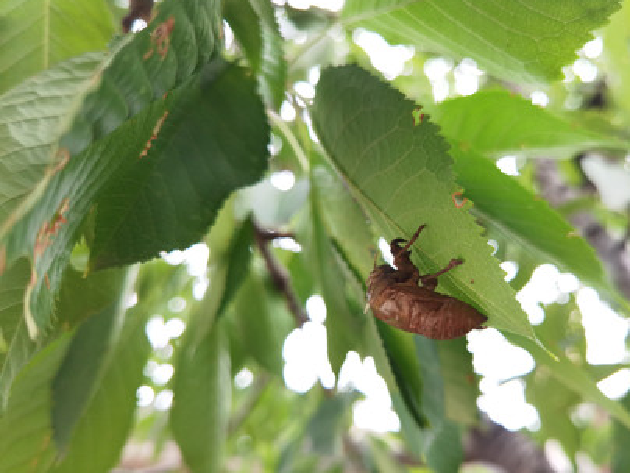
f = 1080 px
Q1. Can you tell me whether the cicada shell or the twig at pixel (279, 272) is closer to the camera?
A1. the cicada shell

